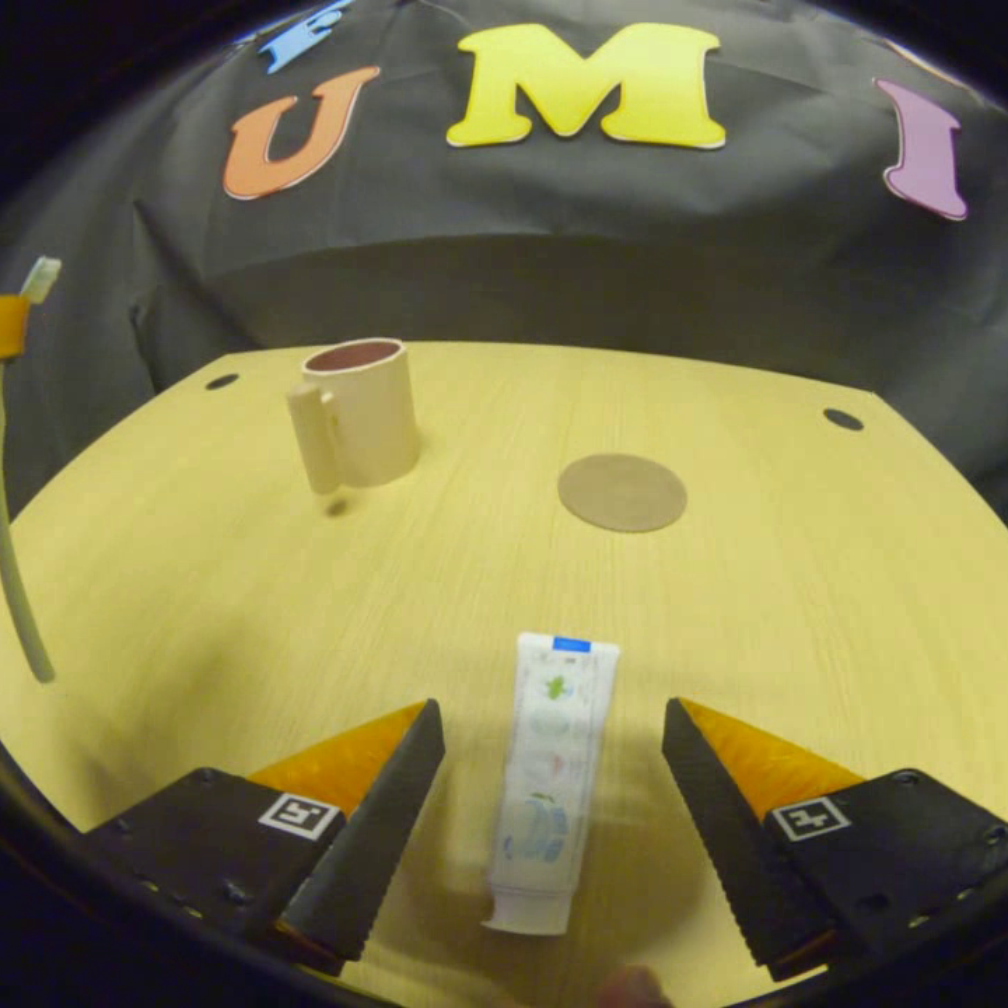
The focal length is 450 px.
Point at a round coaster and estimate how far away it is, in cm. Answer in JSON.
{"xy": [623, 492], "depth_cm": 30.9}
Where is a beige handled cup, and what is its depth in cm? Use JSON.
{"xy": [350, 401], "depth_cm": 25.3}
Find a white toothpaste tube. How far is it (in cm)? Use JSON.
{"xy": [562, 667], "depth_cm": 19.5}
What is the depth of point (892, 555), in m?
0.267
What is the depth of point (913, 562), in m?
0.260
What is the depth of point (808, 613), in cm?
22.6
